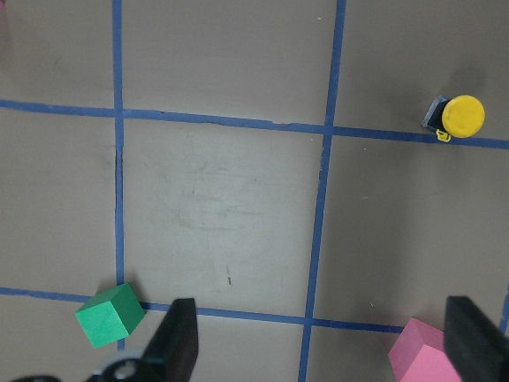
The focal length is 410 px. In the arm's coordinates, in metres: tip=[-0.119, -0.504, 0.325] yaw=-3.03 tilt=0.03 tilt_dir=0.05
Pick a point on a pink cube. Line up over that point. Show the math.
Pink cube: pixel (422, 369)
Where the gripper would land: (313, 183)
Error right in the picture ≈ 0.122 m
Error up in the picture ≈ -0.204 m
Picture right, in the arm's axes = (cos(yaw), sin(yaw)) = (cos(-3.03), sin(-3.03)) = (-0.994, -0.111)
Picture up, in the arm's axes = (-sin(yaw), cos(yaw)) = (0.111, -0.994)
Move = error right · picture right + error up · picture up = 0.122 · (-0.994, -0.111) + (-0.204) · (0.111, -0.994) = (-0.144, 0.189) m
New position = tip + move = (-0.119, -0.504) + (-0.144, 0.189) = (-0.263, -0.315) m
Distance to move = √((-0.144)² + 0.189²) = 0.238 m
Lined up to begin with (within 0.02 m)? 0.238 ≥ 0.02, so no
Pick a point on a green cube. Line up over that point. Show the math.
Green cube: pixel (109, 317)
Where the gripper would land: (313, 183)
Error right in the picture ≈ -0.233 m
Error up in the picture ≈ -0.145 m
Picture right, in the arm's axes = (cos(yaw), sin(yaw)) = (cos(-3.03), sin(-3.03)) = (-0.994, -0.111)
Picture up, in the arm's axes = (-sin(yaw), cos(yaw)) = (0.111, -0.994)
Move = error right · picture right + error up · picture up = -0.233 · (-0.994, -0.111) + (-0.145) · (0.111, -0.994) = (0.216, 0.170) m
New position = tip + move = (-0.119, -0.504) + (0.216, 0.170) = (0.097, -0.334) m
Distance to move = √(0.216² + 0.170²) = 0.275 m
Lined up to begin with (within 0.02 m)? 0.275 ≥ 0.02, so no
